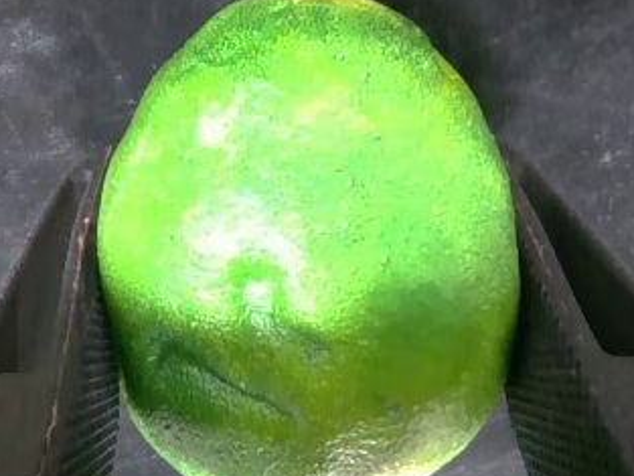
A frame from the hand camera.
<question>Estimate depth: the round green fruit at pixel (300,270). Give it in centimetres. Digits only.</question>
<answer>8.0</answer>
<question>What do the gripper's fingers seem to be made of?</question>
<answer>They look like dark plastic or rubber.</answer>
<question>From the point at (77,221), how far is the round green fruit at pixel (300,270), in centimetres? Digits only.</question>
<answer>4.1</answer>
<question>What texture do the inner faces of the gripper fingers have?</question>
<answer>Fine ridges</answer>
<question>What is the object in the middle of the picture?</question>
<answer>A green citrus fruit, perhaps a lime</answer>
